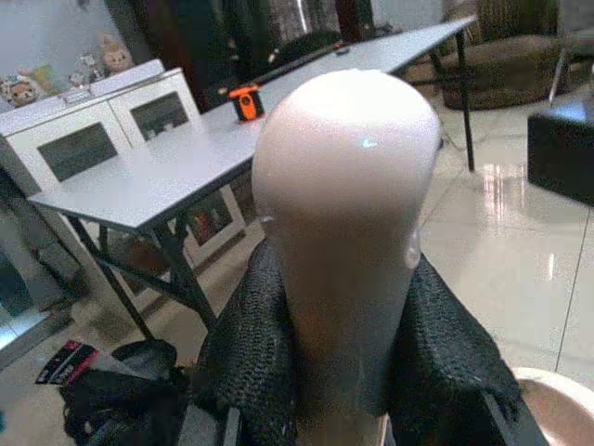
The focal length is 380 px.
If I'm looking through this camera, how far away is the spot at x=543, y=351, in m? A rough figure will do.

0.88 meters.

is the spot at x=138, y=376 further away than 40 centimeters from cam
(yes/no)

Yes.

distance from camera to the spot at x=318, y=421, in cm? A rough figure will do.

7 centimeters.

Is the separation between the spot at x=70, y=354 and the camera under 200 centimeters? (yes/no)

Yes.

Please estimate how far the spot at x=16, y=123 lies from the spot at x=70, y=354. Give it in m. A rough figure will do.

0.76 meters.

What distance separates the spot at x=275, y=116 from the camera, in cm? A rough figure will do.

7 centimeters.

